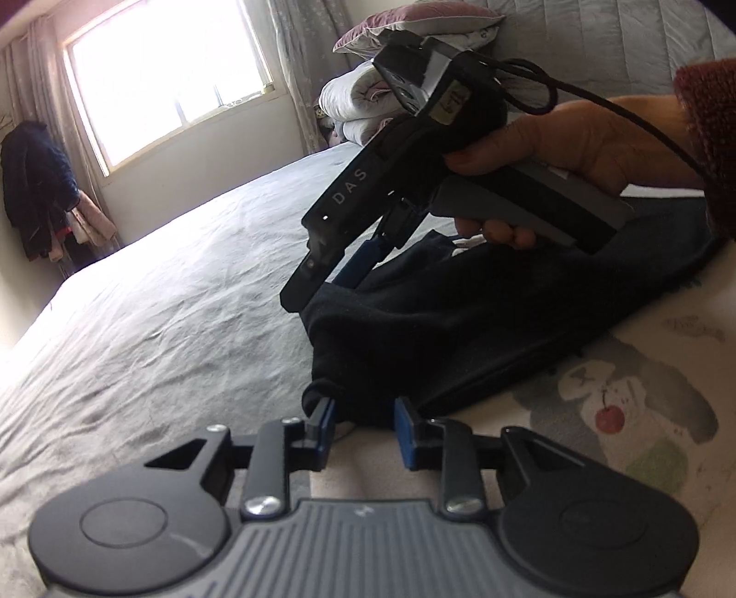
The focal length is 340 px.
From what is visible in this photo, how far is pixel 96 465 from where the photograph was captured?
19.5 cm

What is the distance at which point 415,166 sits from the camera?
0.168 metres

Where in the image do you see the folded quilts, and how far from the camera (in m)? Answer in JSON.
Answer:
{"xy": [364, 106], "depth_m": 0.843}

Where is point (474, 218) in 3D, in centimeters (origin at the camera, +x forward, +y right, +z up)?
(20.1, 6.9, 6.6)

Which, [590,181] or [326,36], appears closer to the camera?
[590,181]

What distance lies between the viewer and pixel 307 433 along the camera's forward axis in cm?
10.8

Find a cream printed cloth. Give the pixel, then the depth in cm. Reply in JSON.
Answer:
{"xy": [644, 405], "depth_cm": 11.8}

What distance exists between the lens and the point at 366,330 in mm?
184

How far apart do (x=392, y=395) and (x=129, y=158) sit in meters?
2.614

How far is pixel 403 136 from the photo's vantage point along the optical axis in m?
0.158

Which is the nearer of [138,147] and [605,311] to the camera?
[605,311]

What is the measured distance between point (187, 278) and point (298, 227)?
7.57 inches

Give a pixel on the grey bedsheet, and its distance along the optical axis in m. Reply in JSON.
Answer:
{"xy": [161, 313], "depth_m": 0.401}

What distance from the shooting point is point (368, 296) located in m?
0.250

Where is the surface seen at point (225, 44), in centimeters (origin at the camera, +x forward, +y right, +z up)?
(172.1, -99.8, 202.6)

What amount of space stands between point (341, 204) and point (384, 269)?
4.90 inches

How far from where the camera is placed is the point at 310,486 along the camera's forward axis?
14.7cm

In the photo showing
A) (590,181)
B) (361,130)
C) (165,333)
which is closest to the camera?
(590,181)

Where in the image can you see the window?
[170,88]

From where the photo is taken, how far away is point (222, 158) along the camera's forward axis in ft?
6.688

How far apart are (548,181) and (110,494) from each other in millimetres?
229
